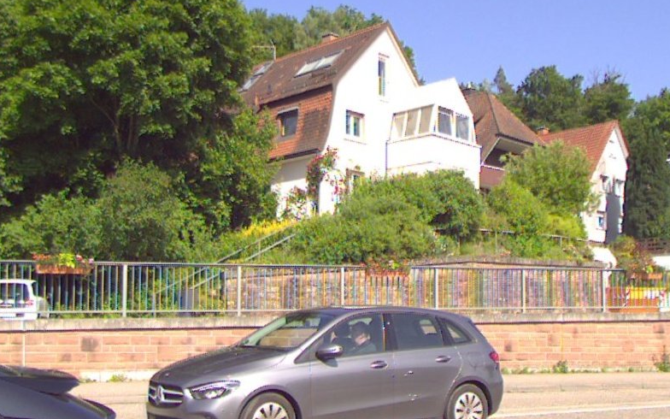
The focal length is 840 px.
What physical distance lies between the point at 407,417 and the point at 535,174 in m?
27.2

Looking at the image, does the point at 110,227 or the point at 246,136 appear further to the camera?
the point at 246,136

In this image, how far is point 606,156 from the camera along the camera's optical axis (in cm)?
6617

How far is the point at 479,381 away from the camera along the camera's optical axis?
10198 mm

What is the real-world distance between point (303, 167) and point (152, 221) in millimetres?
6022

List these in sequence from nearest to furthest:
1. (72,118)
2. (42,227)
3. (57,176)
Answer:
1. (42,227)
2. (72,118)
3. (57,176)

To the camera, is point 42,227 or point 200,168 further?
point 200,168

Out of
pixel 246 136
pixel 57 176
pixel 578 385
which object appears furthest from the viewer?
pixel 57 176

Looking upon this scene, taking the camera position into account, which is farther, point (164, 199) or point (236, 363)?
point (164, 199)

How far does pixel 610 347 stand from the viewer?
2029cm

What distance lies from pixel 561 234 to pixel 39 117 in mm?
19259

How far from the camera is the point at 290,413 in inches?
343

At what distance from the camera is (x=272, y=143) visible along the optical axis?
32528 millimetres

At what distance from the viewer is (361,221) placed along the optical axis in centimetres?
2538

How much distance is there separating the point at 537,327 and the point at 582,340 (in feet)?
4.20

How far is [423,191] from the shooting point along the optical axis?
2685 centimetres

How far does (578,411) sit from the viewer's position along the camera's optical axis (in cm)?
1220

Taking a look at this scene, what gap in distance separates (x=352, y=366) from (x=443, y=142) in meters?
28.2

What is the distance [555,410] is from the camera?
40.6 feet

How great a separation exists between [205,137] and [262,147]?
2.18 metres

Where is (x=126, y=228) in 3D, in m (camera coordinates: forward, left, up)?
(25.47, 6.40, -0.55)

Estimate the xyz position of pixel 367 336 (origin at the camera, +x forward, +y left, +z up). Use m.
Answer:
(9.95, -0.37, -1.45)

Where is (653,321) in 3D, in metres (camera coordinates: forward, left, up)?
(20.89, -7.74, -2.65)
